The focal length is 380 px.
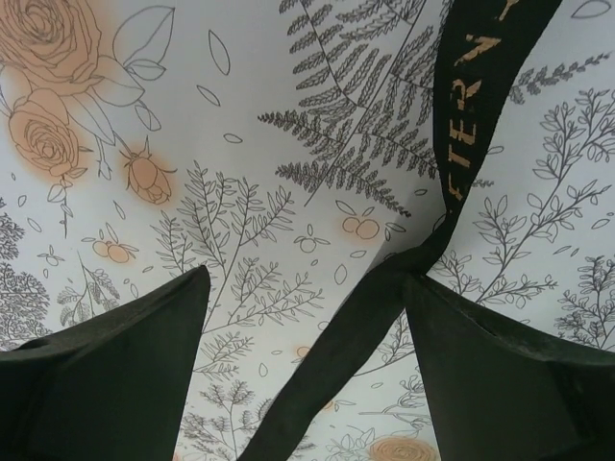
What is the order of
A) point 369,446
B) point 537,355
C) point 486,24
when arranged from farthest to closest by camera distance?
point 369,446 → point 486,24 → point 537,355

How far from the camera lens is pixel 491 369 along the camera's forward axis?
78 millimetres

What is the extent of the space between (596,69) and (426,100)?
0.044 m

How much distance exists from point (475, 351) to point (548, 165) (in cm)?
6.8

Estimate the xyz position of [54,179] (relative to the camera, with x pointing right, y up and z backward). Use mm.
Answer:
(-100, 20, -147)

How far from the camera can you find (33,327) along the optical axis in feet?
0.678

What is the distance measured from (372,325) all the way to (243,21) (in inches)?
4.95

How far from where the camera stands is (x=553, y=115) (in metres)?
0.108

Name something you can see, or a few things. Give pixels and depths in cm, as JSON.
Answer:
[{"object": "ribbon", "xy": [384, 289], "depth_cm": 15.3}]

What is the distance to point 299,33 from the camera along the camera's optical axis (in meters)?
0.106

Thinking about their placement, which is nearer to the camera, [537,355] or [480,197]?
[537,355]

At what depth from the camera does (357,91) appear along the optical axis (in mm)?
113

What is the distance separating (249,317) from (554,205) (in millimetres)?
131

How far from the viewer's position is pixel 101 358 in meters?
0.073

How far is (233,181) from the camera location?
0.447ft

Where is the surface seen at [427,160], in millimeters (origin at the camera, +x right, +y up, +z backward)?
(38, 22, -121)

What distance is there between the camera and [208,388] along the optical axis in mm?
216

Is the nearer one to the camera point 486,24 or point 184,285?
point 486,24
